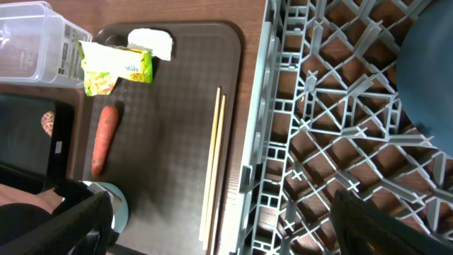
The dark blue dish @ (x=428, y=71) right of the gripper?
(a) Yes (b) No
a
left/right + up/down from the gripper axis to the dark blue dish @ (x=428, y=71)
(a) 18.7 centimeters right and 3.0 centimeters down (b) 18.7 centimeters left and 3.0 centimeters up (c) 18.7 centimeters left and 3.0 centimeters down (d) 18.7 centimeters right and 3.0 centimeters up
d
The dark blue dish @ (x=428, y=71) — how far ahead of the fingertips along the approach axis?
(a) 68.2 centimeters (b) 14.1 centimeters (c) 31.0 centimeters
b
